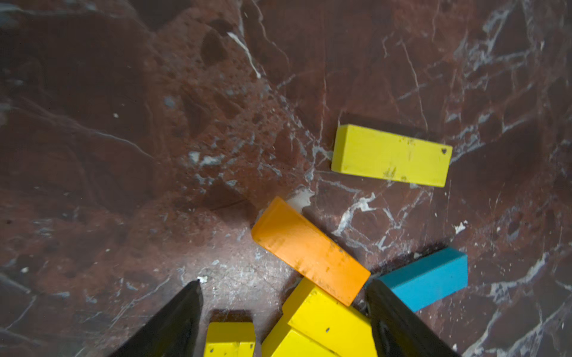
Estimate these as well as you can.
Measured across, the orange block at pixel (x=284, y=233) comes to 28 mm.
Seen from the camera, the orange block at pixel (x=284, y=233) lies at a depth of 124 mm.
